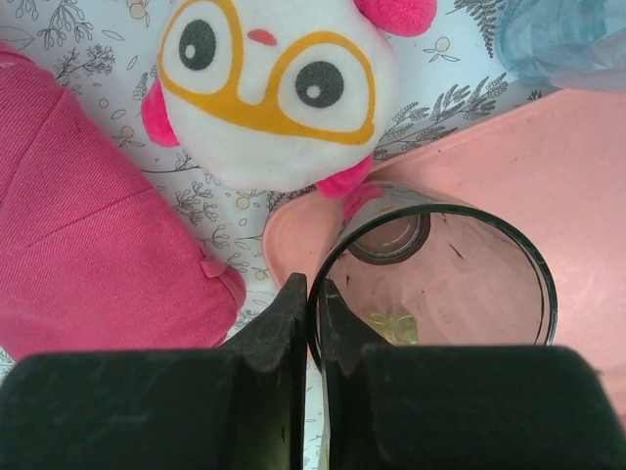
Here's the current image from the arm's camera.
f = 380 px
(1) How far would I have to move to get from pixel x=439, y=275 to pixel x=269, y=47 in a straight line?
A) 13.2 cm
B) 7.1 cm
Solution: A)
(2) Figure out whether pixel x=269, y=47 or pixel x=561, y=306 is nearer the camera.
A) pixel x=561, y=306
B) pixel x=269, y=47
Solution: B)
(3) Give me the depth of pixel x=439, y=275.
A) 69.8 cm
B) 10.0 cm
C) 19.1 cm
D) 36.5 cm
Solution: C)
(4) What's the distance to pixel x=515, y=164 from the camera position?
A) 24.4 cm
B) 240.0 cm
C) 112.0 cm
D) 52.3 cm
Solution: A)
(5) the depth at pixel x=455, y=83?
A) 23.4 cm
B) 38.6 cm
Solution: A)
